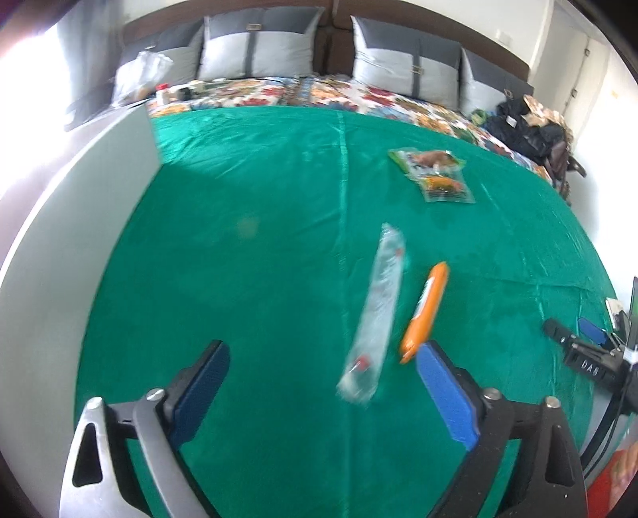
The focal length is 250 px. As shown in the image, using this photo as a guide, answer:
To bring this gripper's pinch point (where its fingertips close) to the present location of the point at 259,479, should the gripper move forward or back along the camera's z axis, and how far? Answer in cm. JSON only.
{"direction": "back", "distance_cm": 2.6}

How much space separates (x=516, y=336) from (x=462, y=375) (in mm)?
165

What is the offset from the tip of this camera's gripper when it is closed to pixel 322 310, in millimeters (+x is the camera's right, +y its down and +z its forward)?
(1, -9, 44)

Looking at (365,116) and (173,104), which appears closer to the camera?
(365,116)

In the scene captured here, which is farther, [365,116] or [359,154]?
[365,116]

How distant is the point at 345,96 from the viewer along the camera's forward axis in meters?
0.71

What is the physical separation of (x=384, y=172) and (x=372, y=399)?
0.26 meters

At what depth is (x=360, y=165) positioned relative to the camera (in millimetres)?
290

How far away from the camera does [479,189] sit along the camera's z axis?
1.021ft

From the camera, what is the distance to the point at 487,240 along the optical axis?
244mm

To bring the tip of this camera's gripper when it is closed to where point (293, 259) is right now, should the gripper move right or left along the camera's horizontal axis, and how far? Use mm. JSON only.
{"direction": "left", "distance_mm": 23}

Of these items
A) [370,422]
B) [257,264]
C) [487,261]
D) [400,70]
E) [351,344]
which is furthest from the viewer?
[400,70]

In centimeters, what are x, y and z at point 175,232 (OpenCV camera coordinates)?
(-13.7, -3.9, 19.9)

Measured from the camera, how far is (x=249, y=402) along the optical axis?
5.22 inches

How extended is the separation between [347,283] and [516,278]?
0.675 feet

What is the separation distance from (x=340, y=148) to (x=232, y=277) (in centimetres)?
23.8

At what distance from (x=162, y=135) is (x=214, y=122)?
0.10 m

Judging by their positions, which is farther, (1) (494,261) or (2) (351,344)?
(1) (494,261)

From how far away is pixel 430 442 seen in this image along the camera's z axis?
125mm

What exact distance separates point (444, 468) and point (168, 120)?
64.3cm

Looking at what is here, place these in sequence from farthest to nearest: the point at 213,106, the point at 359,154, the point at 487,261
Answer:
the point at 213,106 → the point at 359,154 → the point at 487,261

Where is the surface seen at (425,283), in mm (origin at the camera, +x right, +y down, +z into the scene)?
(89, 8, 198)

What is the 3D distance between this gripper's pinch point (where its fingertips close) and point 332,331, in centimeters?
3.7

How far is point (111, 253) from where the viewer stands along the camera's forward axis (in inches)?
6.92

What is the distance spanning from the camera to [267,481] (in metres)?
0.10

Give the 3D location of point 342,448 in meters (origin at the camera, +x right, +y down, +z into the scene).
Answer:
(0.012, 0.106, 0.122)

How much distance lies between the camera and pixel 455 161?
0.31 m
